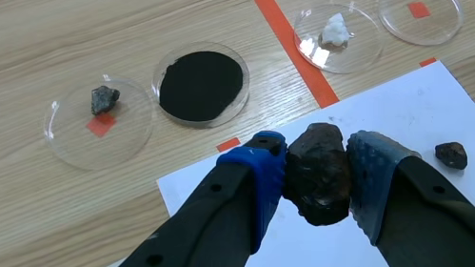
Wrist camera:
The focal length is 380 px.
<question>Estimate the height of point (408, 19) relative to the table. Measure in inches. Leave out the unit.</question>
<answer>0.0</answer>
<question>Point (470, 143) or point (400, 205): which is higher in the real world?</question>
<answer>point (400, 205)</answer>
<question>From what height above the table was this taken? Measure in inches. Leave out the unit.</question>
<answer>11.7</answer>
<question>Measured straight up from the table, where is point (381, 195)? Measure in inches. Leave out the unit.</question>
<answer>7.4</answer>
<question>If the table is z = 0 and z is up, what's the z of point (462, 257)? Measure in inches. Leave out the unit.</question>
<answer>8.4</answer>
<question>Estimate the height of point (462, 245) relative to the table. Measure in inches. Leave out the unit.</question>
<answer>8.4</answer>
